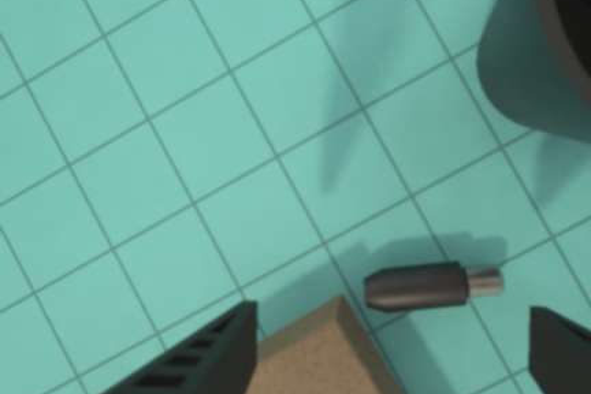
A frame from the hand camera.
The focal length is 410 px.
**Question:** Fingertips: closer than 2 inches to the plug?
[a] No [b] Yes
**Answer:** [b]

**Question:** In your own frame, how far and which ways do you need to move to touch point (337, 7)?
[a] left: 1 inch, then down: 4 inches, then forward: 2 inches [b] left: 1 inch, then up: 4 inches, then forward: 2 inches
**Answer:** [b]

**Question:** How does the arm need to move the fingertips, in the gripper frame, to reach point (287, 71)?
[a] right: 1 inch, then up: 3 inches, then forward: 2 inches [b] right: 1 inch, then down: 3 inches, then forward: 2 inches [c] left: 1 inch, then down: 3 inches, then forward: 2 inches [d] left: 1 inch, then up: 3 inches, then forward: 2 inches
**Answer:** [d]

